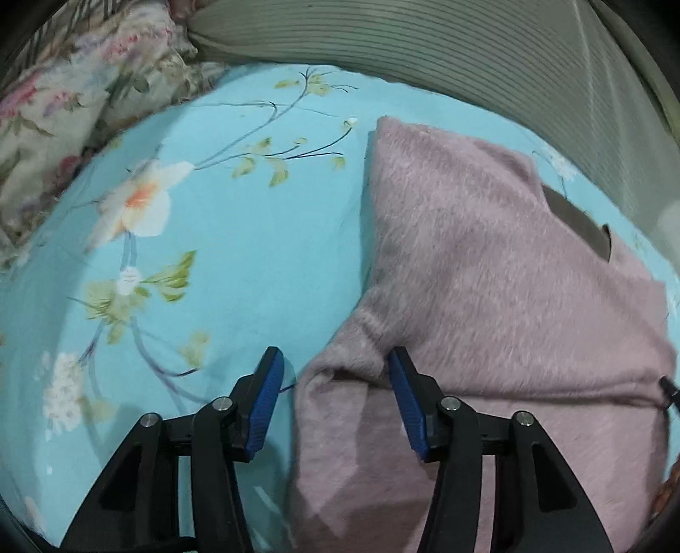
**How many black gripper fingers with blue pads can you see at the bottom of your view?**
You can see two black gripper fingers with blue pads.

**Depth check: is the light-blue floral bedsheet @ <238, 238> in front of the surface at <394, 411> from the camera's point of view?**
no

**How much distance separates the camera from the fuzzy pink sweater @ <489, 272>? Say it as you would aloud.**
thirteen centimetres

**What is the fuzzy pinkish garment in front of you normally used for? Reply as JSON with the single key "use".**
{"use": "wearing as clothing"}

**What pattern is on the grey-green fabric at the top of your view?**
Thin, narrow stripes

